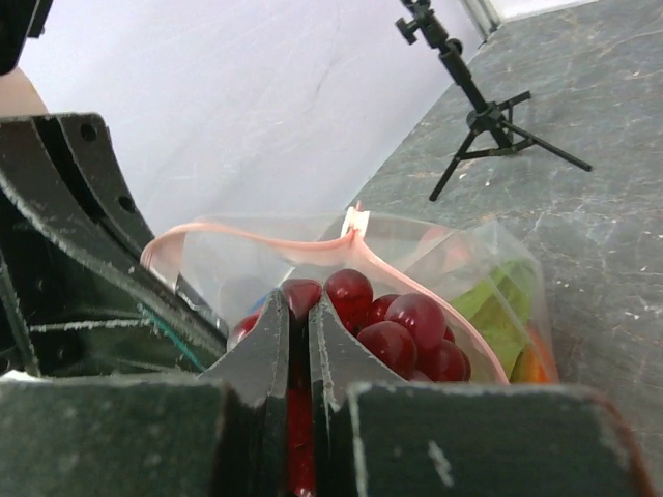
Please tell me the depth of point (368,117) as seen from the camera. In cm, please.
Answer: 79.2 cm
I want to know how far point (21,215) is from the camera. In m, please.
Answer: 0.157 m
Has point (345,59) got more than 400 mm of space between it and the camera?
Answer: yes
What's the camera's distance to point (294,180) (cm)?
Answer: 76.7 cm
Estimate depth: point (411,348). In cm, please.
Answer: 14.7 cm
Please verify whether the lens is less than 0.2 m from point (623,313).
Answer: no
